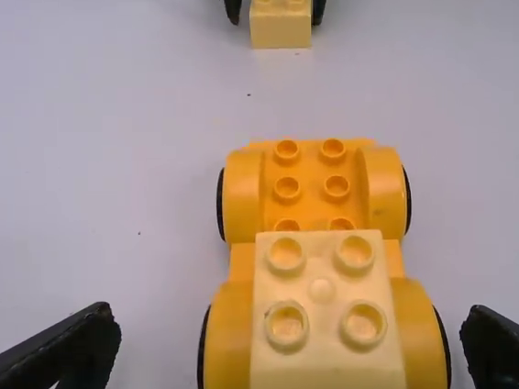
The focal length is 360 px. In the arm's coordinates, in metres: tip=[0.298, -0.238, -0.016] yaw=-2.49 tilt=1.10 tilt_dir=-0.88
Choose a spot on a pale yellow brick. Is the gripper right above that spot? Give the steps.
Pale yellow brick: pixel (325, 364)
Where the gripper would land: (288, 324)
Offset right in the picture: about 0.009 m
Offset up in the picture: about -0.013 m
Picture right, in the arm's axes = (cos(yaw), sin(yaw)) = (cos(-2.49), sin(-2.49)) = (-0.795, -0.606)
Picture up, in the arm's axes = (-sin(yaw), cos(yaw)) = (0.606, -0.795)
Move = offset right * picture right + offset up * picture up = 0.009 * (-0.795, -0.606) + (-0.013) * (0.606, -0.795) = (-0.015, 0.005) m
New position = tip + move = (0.298, -0.238) + (-0.015, 0.005) = (0.283, -0.233) m
Distance to move = sqrt((-0.015)^2 + 0.005^2) = 0.016 m
Lined up (within 0.02 m)? 0.016 < 0.02, so yes
